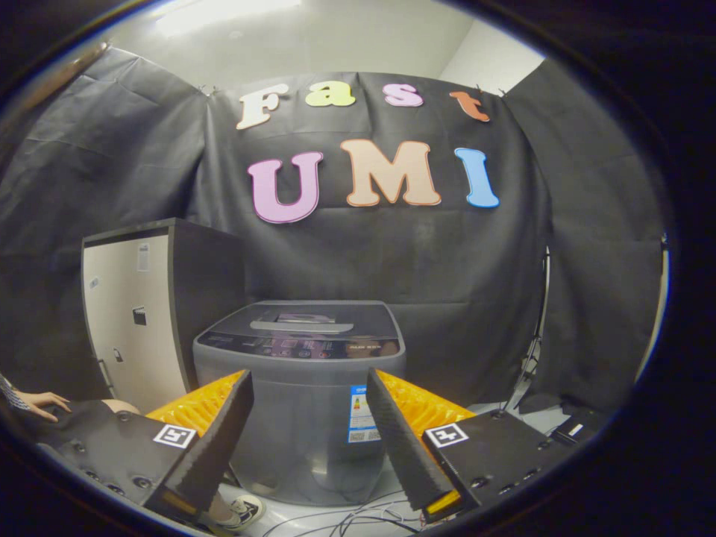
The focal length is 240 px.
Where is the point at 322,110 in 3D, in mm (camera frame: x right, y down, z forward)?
(-110, -757, 811)

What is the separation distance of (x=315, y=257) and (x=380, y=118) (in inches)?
27.35

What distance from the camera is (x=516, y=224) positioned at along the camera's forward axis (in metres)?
0.848

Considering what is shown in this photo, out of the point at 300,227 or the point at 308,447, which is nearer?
the point at 308,447

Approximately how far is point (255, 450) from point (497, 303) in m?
0.946

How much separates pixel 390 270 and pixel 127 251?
0.733 m

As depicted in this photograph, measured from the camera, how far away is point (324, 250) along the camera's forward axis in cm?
81.8

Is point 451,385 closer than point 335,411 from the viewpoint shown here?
No

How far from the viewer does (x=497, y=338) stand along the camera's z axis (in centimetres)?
85.7

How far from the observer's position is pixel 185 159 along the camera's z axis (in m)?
0.700

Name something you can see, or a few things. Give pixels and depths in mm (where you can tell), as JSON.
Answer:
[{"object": "slim stand", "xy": [531, 351]}, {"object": "dark control panel", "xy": [300, 348], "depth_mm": 361}, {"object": "pale floor", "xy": [311, 514]}, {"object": "black cloth wall", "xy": [132, 171], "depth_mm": 509}, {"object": "shoe", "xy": [242, 511]}, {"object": "washing machine", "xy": [300, 403], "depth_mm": 315}]

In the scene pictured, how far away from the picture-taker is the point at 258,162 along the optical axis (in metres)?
0.809

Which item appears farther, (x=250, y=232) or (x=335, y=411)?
(x=250, y=232)

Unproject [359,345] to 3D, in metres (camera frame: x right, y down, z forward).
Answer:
(0.005, 0.143, 0.379)

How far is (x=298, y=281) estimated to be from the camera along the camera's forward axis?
32.43 inches

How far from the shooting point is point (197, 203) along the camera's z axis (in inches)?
30.63

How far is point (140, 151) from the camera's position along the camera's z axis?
1.699 feet

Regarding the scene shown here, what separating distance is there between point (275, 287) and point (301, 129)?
0.721 meters
